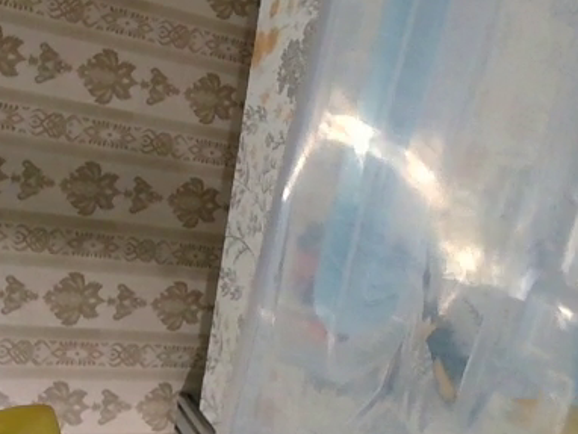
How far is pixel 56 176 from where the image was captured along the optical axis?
714mm

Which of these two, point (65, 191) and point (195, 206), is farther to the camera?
point (195, 206)

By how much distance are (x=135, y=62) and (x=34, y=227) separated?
0.240 metres

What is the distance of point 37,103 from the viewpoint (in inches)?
27.34

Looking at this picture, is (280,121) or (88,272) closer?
(280,121)

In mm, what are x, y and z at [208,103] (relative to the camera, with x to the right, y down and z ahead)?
(-109, -152, 787)

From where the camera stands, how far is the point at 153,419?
0.804 meters

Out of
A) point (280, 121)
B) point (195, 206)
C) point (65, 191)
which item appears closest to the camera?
point (280, 121)

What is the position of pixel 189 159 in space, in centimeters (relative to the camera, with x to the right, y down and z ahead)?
(-13.2, -7.7, 78.5)

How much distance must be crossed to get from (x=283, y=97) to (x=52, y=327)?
40.7cm

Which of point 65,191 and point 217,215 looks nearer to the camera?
point 65,191

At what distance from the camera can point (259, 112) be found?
67.7 cm

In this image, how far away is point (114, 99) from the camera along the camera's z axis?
733mm

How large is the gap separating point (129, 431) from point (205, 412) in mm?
144

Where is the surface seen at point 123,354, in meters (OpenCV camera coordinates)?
(-0.219, 0.181, 0.776)

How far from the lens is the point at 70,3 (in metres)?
0.697

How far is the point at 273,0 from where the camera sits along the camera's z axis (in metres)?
0.684

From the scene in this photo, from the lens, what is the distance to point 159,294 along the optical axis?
31.04 inches

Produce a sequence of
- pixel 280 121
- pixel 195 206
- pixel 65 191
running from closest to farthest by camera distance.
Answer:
pixel 280 121 < pixel 65 191 < pixel 195 206

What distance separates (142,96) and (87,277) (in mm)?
242

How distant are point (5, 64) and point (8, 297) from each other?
27.7 centimetres

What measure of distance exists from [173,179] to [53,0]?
0.851 ft

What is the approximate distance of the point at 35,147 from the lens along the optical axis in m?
0.699
